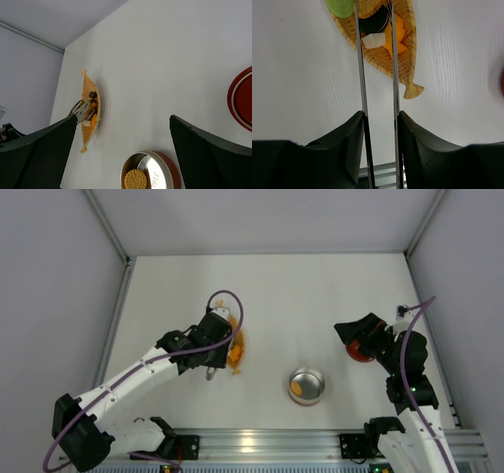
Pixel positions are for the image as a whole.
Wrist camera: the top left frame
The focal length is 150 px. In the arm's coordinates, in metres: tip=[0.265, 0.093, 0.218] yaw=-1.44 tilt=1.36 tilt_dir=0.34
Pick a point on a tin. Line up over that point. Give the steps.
Tin: at (157, 173)
Going straight down, the gripper lands at: (199, 138)
Offset right in the picture ≈ -0.094 m
Offset up in the picture ≈ -0.062 m
Picture right, in the arm's axes = (cos(yaw), sin(yaw)) = (cos(-1.44), sin(-1.44)) = (0.130, -0.991)
Picture up, in the arm's axes = (-sin(yaw), cos(yaw)) = (0.991, 0.130)
Move = offset right * picture right + offset up * picture up = -0.094 * (0.130, -0.991) + (-0.062) * (0.991, 0.130) = (-0.074, 0.085) m
Goal = tip + move = (0.265, 0.093) + (-0.074, 0.085) = (0.191, 0.178) m
Distance to move = sqrt((-0.074)^2 + 0.085^2) = 0.113 m
Already lined up (within 0.02 m)? 0.113 >= 0.02, so no
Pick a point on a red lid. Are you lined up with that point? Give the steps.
Red lid: at (241, 98)
Going straight down, the gripper lands at: (199, 138)
Offset right in the picture ≈ 0.081 m
Offset up in the picture ≈ 0.055 m
Picture right, in the arm's axes = (cos(yaw), sin(yaw)) = (cos(-1.44), sin(-1.44)) = (0.130, -0.991)
Picture up, in the arm's axes = (-sin(yaw), cos(yaw)) = (0.991, 0.130)
Move = offset right * picture right + offset up * picture up = 0.081 * (0.130, -0.991) + 0.055 * (0.991, 0.130) = (0.065, -0.073) m
Goal = tip + move = (0.265, 0.093) + (0.065, -0.073) = (0.330, 0.020) m
Distance to move = sqrt(0.065^2 + (-0.073)^2) = 0.098 m
Lined up (within 0.02 m)? 0.098 >= 0.02, so no
